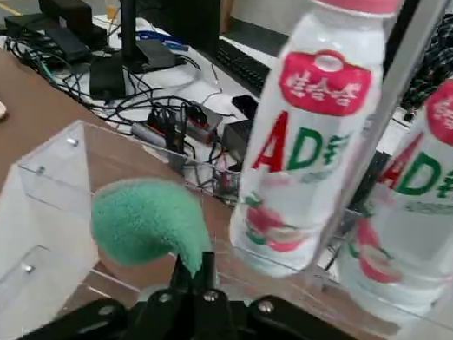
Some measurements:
Hey, how wide's the cloth @ x=147, y=220?

5.3 cm

Along the viewing direction, how far away is the cloth @ x=147, y=220?

14.6 cm

